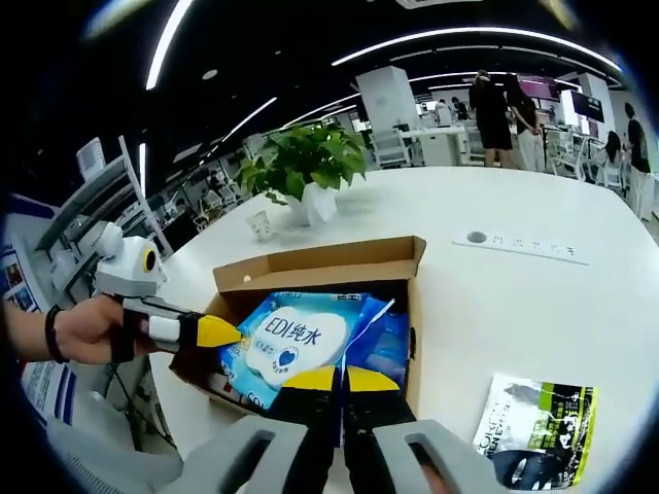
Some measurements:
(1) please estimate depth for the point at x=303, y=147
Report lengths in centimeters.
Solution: 48.9
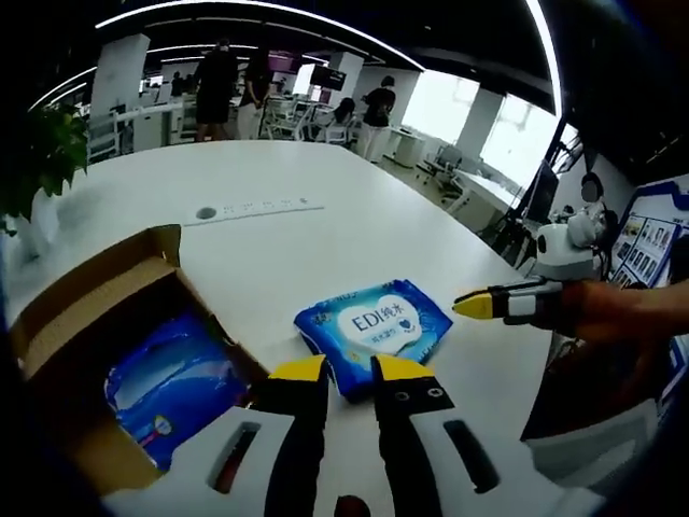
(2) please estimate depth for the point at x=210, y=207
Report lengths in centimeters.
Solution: 37.3
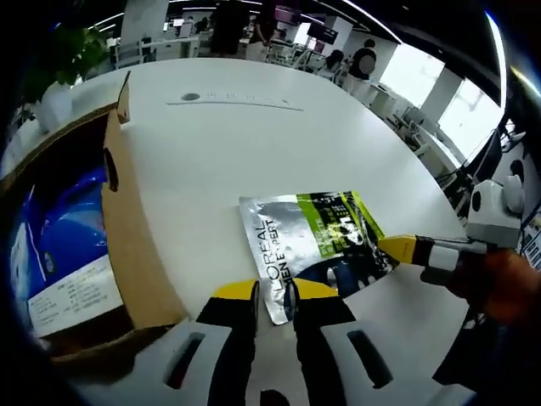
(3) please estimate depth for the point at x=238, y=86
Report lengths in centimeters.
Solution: 38.2
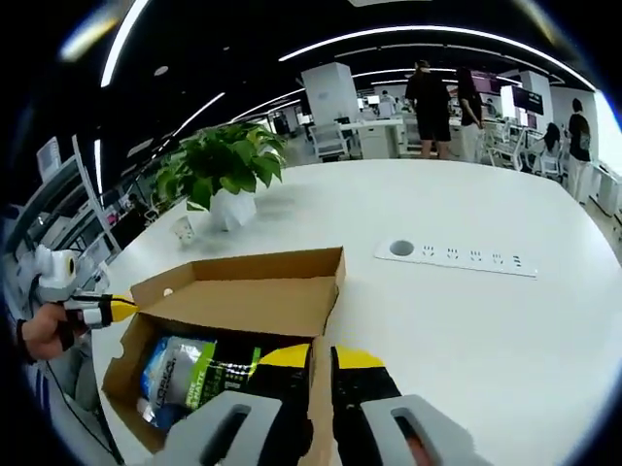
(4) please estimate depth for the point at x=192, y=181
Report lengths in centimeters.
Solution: 41.4
